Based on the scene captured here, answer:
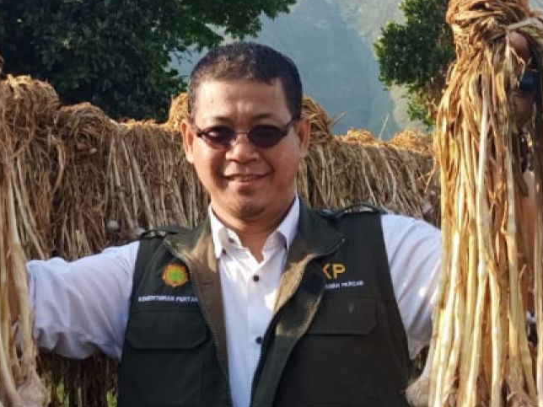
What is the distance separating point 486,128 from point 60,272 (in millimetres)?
958

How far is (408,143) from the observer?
4845 mm

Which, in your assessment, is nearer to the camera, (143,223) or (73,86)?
(143,223)

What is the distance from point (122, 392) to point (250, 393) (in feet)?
0.95

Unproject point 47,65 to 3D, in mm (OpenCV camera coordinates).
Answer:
(-1957, -1210, 7316)

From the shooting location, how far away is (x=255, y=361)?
70.2 inches

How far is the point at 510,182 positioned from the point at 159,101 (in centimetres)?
681

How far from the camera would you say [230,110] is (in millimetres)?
1704

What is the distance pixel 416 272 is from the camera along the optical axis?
5.93ft

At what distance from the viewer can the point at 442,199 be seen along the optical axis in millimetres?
1552

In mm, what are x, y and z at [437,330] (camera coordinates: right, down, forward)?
(291, 223, 1471)

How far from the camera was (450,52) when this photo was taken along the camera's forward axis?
50.9ft

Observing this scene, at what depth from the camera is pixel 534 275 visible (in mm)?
1475

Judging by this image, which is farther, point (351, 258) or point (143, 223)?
point (143, 223)

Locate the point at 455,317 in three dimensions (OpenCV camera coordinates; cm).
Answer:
(32, 20, 144)

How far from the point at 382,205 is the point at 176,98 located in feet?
3.95

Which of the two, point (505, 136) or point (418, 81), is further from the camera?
point (418, 81)

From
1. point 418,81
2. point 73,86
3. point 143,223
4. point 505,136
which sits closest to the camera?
point 505,136

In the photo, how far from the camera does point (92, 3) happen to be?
24.5 feet

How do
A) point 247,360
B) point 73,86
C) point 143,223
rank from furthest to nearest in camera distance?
point 73,86
point 143,223
point 247,360

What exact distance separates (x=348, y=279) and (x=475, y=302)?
1.33 feet

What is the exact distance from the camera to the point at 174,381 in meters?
1.77

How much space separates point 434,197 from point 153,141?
1.65 meters
